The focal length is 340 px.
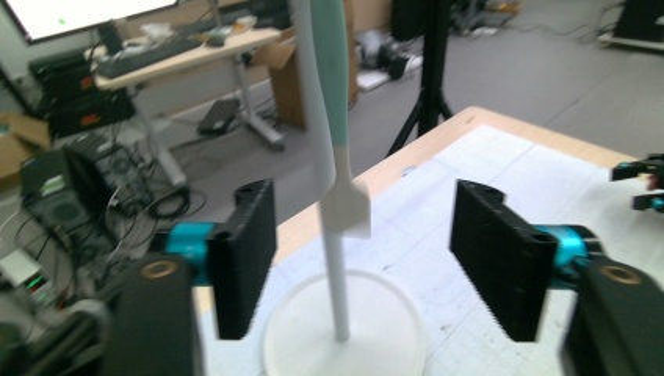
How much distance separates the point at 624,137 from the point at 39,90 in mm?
3481

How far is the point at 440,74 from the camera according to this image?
154.3cm

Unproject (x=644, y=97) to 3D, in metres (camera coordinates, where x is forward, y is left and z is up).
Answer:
(1.991, -1.840, 0.532)

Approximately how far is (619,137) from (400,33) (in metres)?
1.951

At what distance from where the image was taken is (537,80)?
2.286 m

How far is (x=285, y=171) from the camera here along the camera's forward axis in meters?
1.813

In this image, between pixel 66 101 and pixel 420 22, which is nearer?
pixel 66 101

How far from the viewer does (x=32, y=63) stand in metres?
2.145

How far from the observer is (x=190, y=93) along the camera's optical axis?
1.898 meters

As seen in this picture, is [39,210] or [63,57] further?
[63,57]

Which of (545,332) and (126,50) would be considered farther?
(126,50)

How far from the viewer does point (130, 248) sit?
58.32 inches

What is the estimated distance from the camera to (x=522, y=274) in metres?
0.077

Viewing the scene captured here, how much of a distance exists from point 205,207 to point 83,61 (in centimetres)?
147.6

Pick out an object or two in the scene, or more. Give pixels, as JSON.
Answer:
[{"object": "spatula", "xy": [332, 118]}]

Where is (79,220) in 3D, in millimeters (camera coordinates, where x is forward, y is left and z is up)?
(1326, 996, -125)

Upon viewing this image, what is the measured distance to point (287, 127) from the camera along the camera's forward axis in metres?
2.163

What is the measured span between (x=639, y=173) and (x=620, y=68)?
96.29 inches
